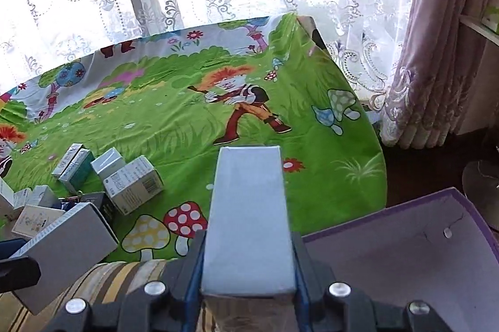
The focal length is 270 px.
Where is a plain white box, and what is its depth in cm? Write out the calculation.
Pixel: (248, 210)
Edges: (206, 242), (291, 241)
Size in pixels = √((291 - 206)² + (242 - 241)²) = 85 px
True size ≈ 3.3 cm
Depth = focal length × true size / size in pixels = 270 × 3.3 / 85 = 10.5 cm
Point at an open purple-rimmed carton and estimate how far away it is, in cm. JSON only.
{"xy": [443, 267], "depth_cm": 31.4}
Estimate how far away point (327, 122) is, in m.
0.384
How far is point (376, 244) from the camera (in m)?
0.334
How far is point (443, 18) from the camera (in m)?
0.595
